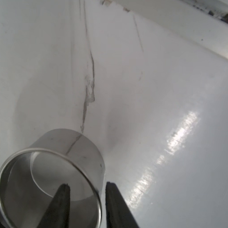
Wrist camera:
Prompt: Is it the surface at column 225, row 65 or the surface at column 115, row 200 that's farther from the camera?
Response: surface at column 225, row 65

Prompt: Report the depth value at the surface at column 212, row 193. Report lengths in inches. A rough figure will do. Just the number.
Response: 5

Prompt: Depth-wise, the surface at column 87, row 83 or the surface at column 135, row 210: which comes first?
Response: surface at column 87, row 83

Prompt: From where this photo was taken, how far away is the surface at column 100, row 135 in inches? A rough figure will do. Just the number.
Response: 4

